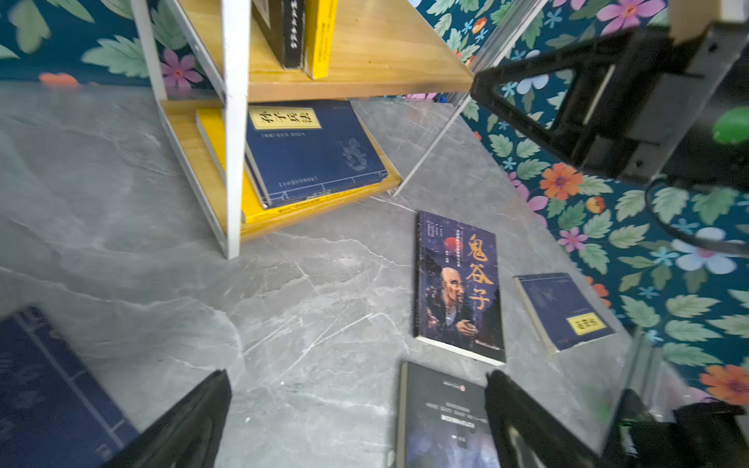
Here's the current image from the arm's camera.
Question: What is the distance that the fingertips are from the yellow-edged book seen at (263,221)?
1: 238 millimeters
2: 513 millimeters
Answer: 1

Question: Left or right: which way must the jaws travel to line up with the black-spined book seen at (458,317)?
1: left
2: right
Answer: 2

Question: How far is the navy book seen at (63,424) from the end of the gripper fingers?
1: 132 millimeters
2: 245 millimeters
Answer: 2

Question: How far must I translate sideways so my jaws align with the yellow book seen at (326,23)?
Answer: 16 millimeters to the left

